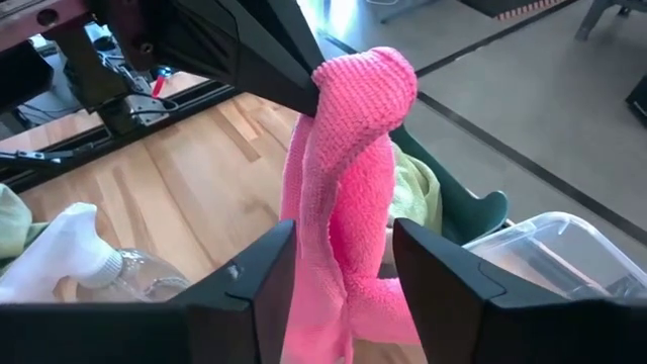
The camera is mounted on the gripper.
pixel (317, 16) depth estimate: 294 cm
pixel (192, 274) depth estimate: 47 cm
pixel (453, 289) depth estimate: 7 cm
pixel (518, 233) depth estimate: 32 cm
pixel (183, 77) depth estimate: 79 cm
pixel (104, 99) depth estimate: 57 cm
